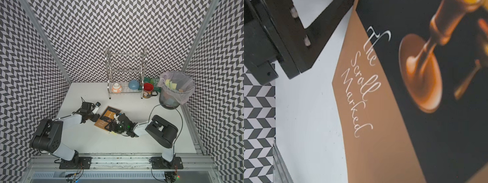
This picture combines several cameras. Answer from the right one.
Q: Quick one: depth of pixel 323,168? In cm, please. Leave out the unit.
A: 24.8
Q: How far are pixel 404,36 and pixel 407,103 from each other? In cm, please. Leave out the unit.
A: 2.9
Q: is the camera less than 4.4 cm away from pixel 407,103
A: no
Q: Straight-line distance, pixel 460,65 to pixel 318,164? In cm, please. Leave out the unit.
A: 22.7
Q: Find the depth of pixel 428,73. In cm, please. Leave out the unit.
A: 8.8
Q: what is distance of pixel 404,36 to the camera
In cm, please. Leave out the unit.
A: 10.6
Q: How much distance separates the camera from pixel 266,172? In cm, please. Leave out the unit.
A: 55.5
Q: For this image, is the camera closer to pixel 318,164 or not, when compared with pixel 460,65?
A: no
